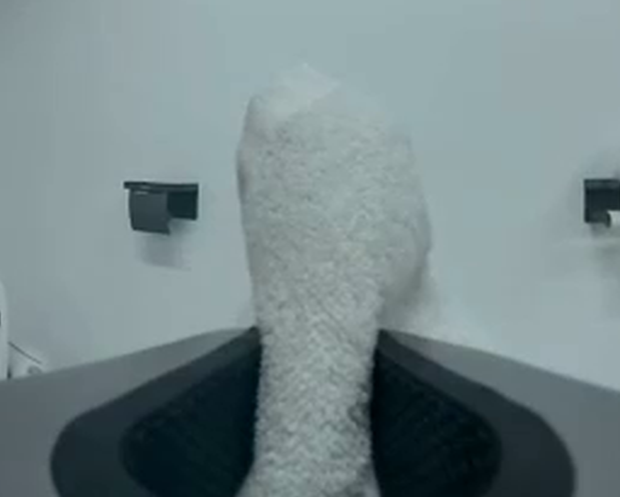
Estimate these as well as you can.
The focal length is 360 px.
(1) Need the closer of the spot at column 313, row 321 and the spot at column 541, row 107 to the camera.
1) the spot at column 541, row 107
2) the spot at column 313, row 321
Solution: 2
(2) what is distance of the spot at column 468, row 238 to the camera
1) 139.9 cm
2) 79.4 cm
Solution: 2
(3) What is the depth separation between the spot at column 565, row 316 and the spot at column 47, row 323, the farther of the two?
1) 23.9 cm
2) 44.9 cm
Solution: 2
